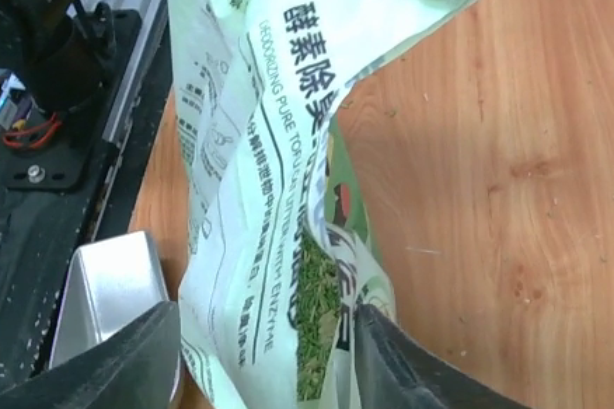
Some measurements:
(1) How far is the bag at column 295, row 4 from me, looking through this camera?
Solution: 179 mm
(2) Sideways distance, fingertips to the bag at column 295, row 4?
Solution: Right: 8 mm
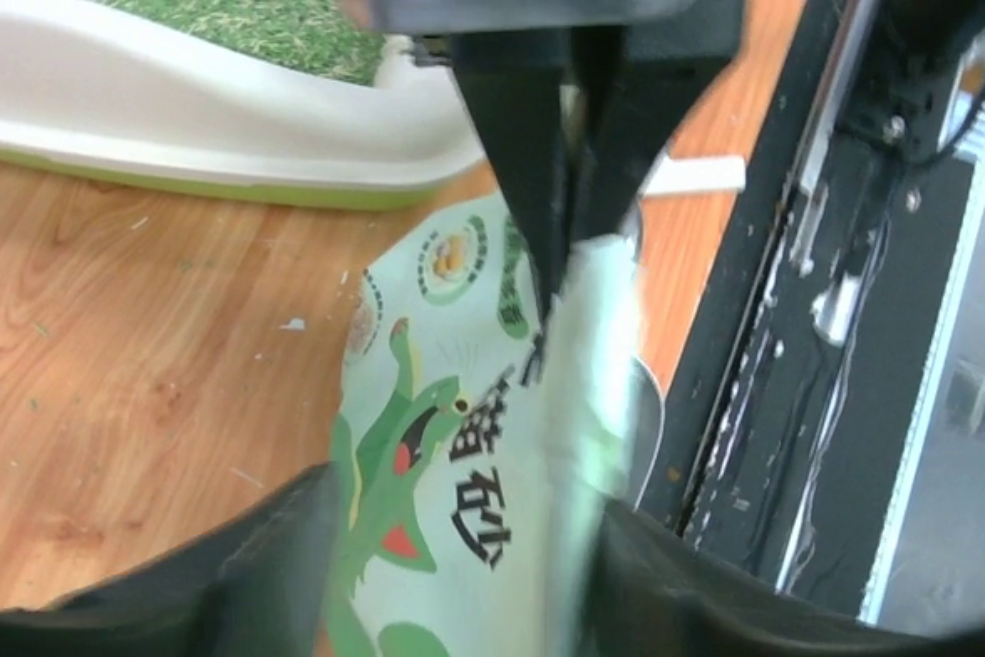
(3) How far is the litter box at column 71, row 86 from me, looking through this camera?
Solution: 285 mm
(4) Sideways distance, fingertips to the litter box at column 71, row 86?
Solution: Left: 175 mm
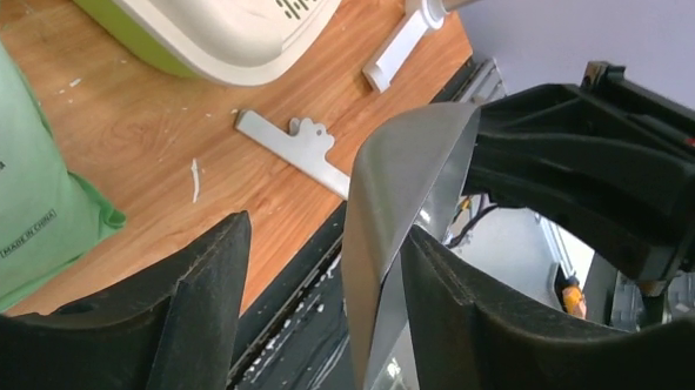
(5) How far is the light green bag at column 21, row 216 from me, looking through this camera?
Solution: 211 mm
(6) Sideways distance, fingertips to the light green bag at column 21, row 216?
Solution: Left: 141 mm
